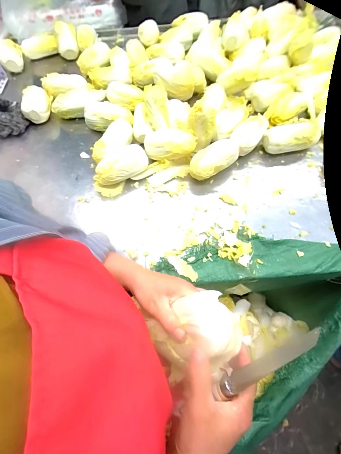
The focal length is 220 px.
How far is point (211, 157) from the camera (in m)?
0.541
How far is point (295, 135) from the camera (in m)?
0.582
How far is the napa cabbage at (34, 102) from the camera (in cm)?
68.3
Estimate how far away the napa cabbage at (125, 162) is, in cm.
56.3
